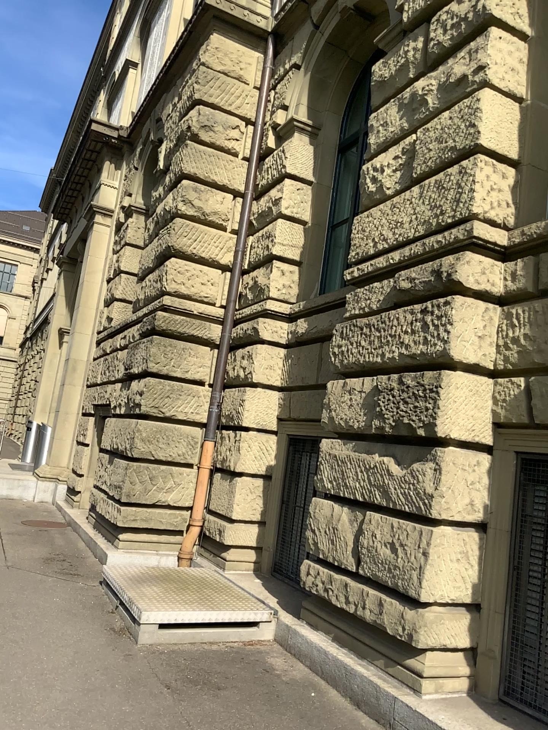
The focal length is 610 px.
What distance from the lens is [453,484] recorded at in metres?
3.92

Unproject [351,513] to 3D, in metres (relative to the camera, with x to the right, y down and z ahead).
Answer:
(0.59, 1.19, 4.61)

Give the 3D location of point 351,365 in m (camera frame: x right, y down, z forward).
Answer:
(0.64, 0.06, 4.98)

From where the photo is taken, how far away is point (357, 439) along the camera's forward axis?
4734 millimetres

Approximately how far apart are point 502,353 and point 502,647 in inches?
74.3

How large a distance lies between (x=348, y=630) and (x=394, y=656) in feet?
1.66

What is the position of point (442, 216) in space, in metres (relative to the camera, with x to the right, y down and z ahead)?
(1.24, -1.03, 4.46)

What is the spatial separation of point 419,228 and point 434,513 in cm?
214

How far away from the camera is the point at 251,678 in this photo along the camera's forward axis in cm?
424

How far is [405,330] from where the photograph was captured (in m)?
4.42

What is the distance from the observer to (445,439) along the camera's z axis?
13.0 ft

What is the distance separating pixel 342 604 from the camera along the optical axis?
449 centimetres

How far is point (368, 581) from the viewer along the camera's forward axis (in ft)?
14.1

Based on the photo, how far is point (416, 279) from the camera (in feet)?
14.9

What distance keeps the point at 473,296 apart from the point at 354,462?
5.03ft

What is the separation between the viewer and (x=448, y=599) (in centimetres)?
382
